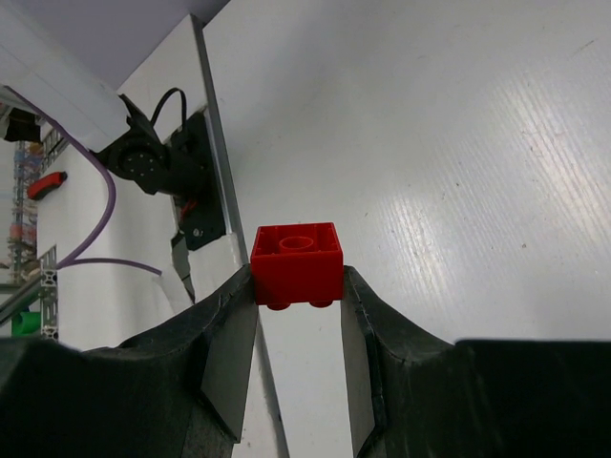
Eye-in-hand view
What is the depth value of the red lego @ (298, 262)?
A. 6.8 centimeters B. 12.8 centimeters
B
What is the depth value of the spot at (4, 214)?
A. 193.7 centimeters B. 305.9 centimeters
A
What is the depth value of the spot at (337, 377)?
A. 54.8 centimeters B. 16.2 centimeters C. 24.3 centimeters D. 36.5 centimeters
D
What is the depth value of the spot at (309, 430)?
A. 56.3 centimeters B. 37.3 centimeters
B
